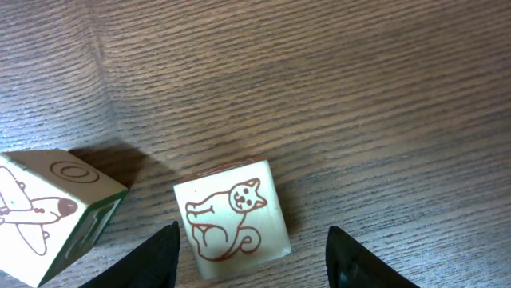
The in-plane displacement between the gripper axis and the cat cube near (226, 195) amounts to 0 in to the left and 1 in up.
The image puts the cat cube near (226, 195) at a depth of 3 in.
